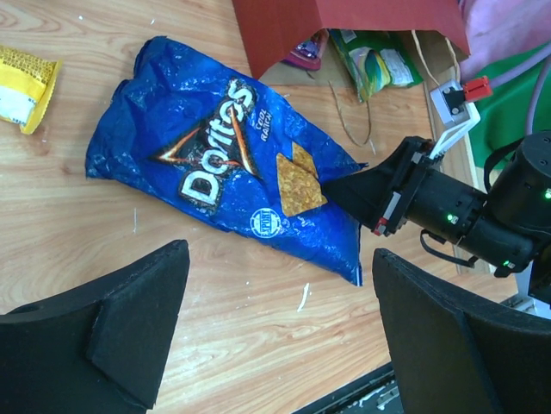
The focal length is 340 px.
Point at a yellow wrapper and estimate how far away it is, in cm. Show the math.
Location: (27, 77)
Edge pixels: (12, 122), (30, 54)
Size in pixels = √((30 - 12)² + (122 - 54)²) = 70 px
Real size ≈ 5.4 cm
Depth = focal length · real size / size in pixels = 340 · 5.4 / 70 = 26.2 cm
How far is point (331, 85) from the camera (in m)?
0.46
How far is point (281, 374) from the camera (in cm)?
34.4
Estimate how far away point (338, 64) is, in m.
0.48
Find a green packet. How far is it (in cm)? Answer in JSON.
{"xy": [375, 58], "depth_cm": 46.9}
